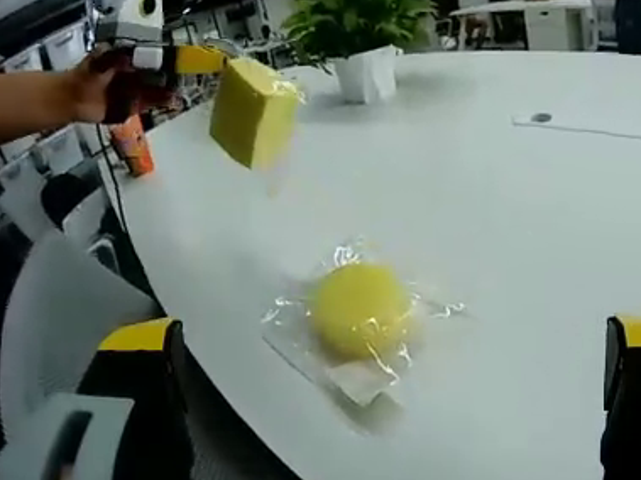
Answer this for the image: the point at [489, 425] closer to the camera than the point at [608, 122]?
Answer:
Yes.
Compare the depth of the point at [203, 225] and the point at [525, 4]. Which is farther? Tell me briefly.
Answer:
The point at [525, 4] lies farther out.
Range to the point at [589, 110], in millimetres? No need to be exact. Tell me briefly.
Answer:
Maybe 457 mm.
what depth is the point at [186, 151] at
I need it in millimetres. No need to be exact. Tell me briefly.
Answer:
Maybe 987 mm.
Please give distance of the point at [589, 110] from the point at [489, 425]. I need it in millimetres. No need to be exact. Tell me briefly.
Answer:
559 mm or so.
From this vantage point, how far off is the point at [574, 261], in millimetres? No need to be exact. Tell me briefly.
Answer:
264 mm.
